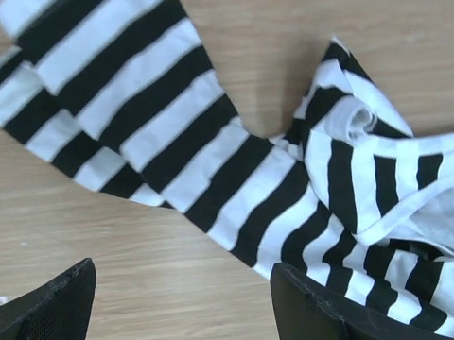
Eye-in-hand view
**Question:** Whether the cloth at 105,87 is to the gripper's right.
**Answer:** no

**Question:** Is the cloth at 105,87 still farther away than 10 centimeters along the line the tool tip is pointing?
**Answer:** yes

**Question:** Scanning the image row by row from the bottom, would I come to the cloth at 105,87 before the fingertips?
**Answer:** no

